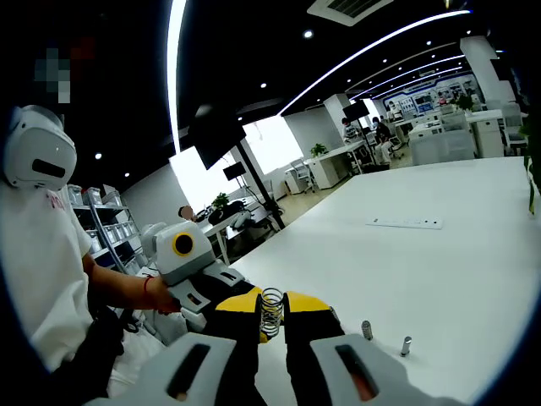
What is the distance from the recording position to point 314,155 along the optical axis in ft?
14.706

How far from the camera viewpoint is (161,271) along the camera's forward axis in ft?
0.555

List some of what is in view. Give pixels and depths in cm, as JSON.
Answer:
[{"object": "coil", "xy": [270, 311], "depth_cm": 10.3}]

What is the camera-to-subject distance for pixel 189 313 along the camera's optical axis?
0.466ft

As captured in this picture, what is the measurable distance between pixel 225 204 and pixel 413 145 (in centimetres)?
283.5

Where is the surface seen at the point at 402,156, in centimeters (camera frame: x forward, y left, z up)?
(337.8, -315.1, 131.5)

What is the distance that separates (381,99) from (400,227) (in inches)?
305.59

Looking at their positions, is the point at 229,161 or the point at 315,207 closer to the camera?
the point at 315,207

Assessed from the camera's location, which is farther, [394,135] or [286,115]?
[286,115]

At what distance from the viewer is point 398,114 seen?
4773 mm

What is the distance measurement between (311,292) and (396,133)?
17.131 feet

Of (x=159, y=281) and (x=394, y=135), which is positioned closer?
(x=159, y=281)

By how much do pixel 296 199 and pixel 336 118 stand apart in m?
3.242

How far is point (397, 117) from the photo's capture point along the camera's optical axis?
4.829 m

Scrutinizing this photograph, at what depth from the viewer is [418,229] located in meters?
0.382

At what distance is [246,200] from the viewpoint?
10.103 ft

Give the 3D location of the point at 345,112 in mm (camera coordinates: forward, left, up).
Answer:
(3193, -1537, 2098)

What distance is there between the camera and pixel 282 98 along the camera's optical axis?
4330 millimetres
